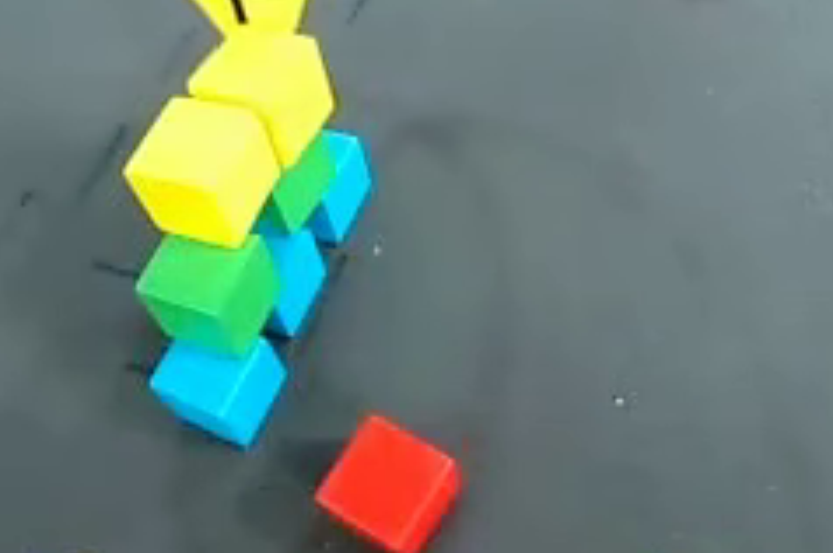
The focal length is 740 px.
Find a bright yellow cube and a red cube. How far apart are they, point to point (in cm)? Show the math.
Bright yellow cube: at (264, 71), depth ≈ 20.9 cm
Red cube: at (393, 484), depth ≈ 20.7 cm
Offset in the image plane ≈ 12.6 cm
Depth offset = 20.9 − 20.7 = 0.2 cm
Distance = √(offset in the image plane² + depth offset²) = √(12.6² + 0.2²) = 12.6 cm
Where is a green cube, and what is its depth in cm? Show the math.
Position in the image: (208, 292)
Edges: (137, 293), (270, 298)
Size in pixels = √((270 − 137)² + (298 − 293)²) = 133 px
True size ≈ 4.1 cm
Depth = focal length × true size / size in pixels = 740 × 4.1 / 133 = 22.8 cm
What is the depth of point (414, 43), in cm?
33.2
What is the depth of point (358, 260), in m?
0.278
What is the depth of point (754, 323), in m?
0.239
